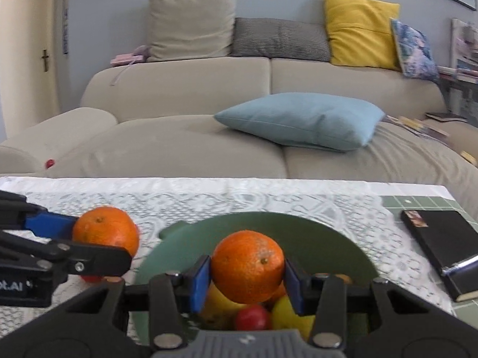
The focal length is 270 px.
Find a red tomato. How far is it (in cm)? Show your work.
Position in the image: (253, 318)
Opposite edges: (235, 317), (269, 317)
Size in the image = 269 − 235 = 34 px
Real size ≈ 2.7 cm
Depth = focal length × real size / size in the image = 270 × 2.7 / 34 = 21.4 cm
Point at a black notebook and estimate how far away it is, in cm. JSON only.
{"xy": [457, 251], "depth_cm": 31.1}
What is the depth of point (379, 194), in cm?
50.3
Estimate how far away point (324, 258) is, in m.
0.26
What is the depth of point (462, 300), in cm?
24.6
